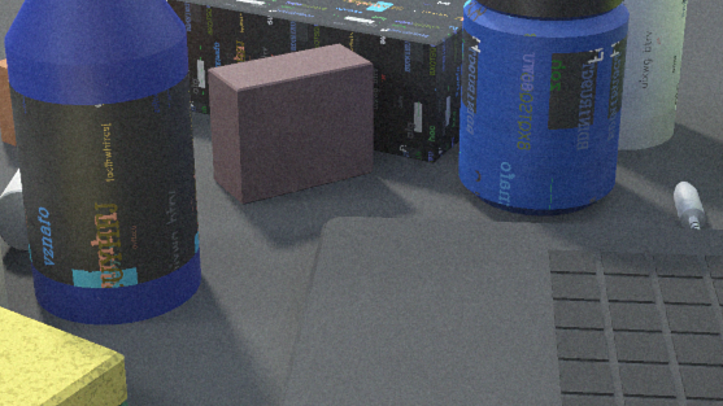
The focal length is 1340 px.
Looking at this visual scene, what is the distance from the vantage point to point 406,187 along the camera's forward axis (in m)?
0.573

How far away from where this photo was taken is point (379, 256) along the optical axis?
19.39 inches

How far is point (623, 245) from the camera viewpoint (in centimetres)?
49.9

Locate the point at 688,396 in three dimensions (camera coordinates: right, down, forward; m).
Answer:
(0.100, 0.059, 0.409)

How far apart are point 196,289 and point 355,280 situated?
0.061m

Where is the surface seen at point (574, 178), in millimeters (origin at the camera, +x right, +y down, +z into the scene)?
(85, -10, 536)

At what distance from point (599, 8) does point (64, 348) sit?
0.238 meters

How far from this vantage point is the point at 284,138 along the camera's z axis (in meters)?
0.555

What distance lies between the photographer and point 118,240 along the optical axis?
45.9cm

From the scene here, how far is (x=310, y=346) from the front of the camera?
17.22 inches

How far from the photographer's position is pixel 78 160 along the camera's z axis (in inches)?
17.53

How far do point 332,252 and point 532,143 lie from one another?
0.094 meters

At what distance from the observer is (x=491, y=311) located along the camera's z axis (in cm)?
45.7
